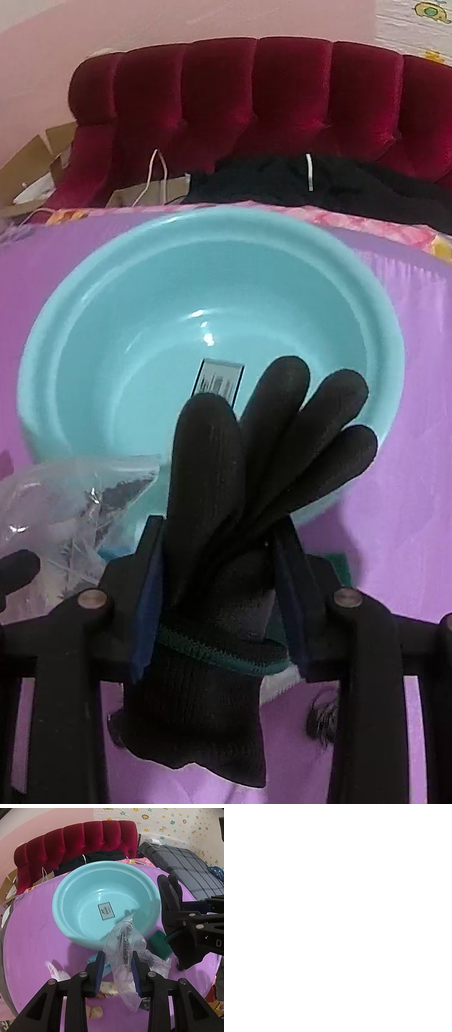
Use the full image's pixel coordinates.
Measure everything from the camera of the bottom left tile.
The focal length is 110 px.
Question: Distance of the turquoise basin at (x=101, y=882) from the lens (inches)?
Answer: 13.3 in.

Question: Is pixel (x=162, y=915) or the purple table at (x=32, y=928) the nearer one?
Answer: Pixel (x=162, y=915).

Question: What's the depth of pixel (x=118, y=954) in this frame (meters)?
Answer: 0.110 m.

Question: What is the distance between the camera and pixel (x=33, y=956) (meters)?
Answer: 0.242 m.

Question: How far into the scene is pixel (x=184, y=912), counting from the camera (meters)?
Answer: 0.096 m.

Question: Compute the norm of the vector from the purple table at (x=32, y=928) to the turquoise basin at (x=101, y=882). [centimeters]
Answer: 28.2 cm.

